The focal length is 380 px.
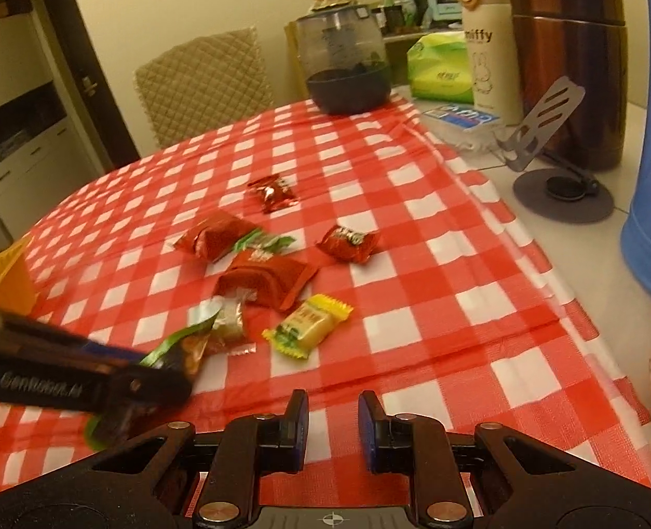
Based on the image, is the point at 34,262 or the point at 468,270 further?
the point at 34,262

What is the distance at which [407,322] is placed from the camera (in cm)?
21.0

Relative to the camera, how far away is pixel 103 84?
2.627 metres

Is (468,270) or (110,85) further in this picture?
(110,85)

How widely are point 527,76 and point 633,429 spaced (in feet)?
1.047

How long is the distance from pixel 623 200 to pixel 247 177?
386mm

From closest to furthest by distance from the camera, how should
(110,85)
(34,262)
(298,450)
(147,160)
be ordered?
1. (298,450)
2. (34,262)
3. (147,160)
4. (110,85)

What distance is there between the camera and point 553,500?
50 millimetres

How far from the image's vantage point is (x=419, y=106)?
0.510 metres

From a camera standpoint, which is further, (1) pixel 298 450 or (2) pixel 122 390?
(2) pixel 122 390

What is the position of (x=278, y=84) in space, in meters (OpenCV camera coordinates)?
(-0.175, -0.674, 1.336)

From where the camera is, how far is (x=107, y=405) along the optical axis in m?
0.133

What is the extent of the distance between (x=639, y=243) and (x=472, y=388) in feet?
0.488

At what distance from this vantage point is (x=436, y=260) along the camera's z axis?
0.244m

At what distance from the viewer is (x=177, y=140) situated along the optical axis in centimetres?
120.5

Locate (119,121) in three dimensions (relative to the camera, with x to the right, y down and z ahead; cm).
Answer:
(-175.5, -126.6, 283.9)

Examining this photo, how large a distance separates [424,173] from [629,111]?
391 millimetres

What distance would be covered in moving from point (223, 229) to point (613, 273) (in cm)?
28.6

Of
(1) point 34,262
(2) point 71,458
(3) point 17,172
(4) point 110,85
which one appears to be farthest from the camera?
(3) point 17,172

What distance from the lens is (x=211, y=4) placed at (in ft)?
3.735

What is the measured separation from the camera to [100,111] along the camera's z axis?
9.075 ft

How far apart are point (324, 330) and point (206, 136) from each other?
55.7cm

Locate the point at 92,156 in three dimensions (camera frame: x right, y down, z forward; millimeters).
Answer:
(-1993, -978, 2819)
